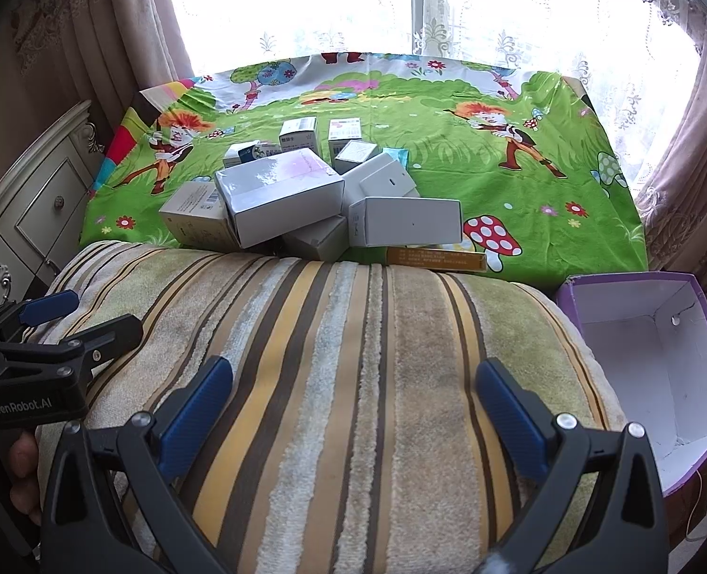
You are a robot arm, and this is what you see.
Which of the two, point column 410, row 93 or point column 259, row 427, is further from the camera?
point column 410, row 93
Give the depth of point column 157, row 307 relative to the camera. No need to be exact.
145 millimeters
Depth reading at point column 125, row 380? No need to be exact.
102 millimeters
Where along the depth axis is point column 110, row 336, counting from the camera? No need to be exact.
106 millimeters
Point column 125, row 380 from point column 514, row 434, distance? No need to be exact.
161 millimeters
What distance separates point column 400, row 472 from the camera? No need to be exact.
78 millimeters
